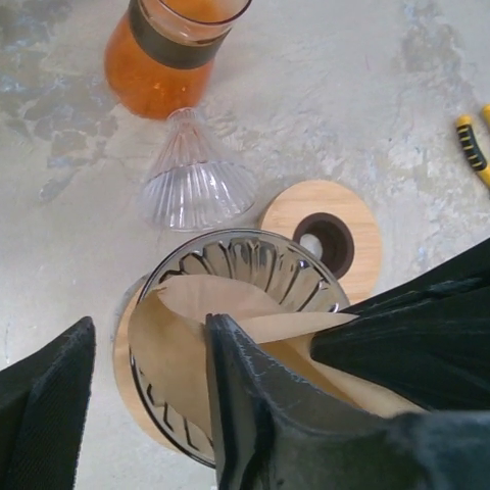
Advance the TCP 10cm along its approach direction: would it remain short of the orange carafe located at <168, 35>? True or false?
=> true
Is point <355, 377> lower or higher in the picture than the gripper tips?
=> lower
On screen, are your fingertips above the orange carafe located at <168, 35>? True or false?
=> false
